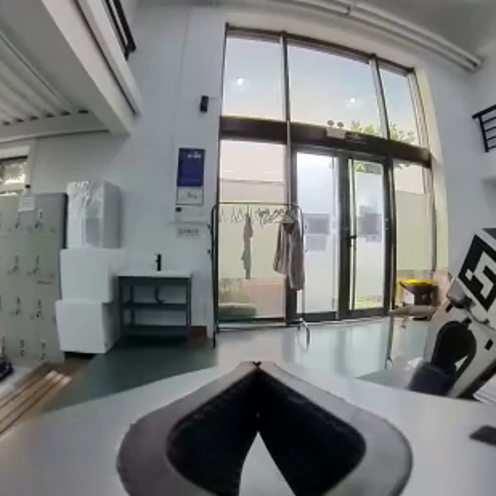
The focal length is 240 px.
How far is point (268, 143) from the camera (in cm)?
289.4
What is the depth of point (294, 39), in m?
2.993
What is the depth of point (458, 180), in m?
3.121
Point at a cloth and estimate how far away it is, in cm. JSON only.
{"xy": [288, 262], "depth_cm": 269.3}
